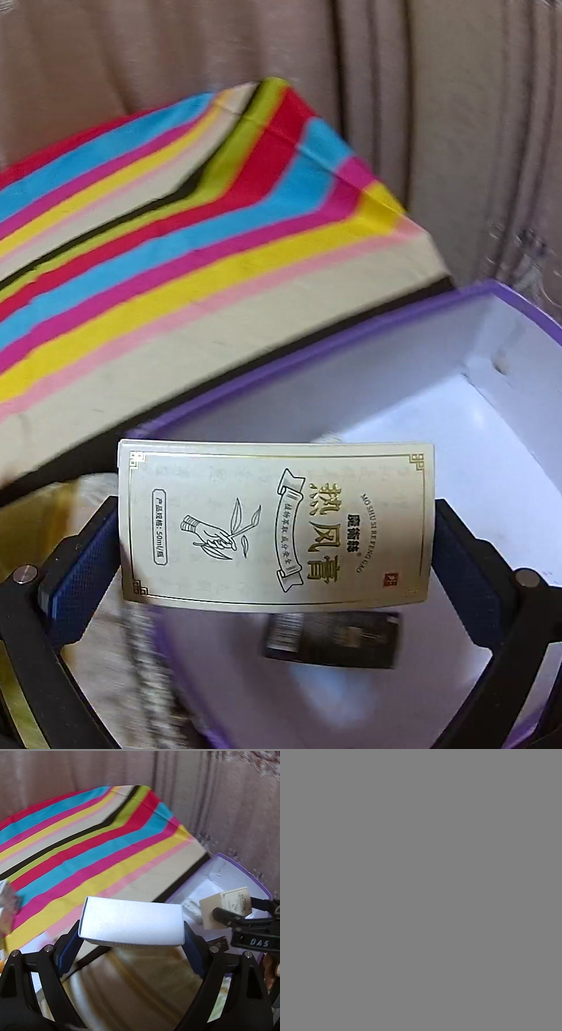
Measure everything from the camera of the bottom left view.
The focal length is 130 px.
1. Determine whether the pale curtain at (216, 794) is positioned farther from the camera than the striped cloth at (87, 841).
yes
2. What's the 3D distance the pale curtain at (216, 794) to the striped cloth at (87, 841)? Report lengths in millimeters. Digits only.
770
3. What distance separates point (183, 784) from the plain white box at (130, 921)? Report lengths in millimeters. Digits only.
797
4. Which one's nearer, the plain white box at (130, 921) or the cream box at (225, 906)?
plain white box
